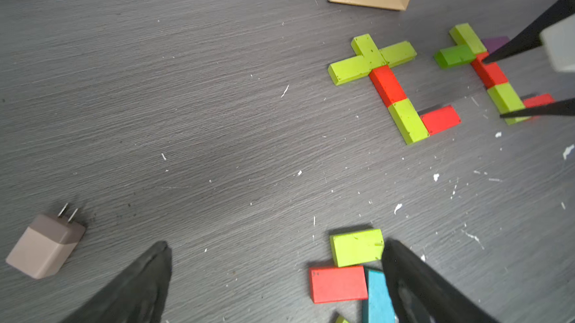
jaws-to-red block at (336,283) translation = 69 millimetres right, 158 millimetres down, 81 millimetres forward
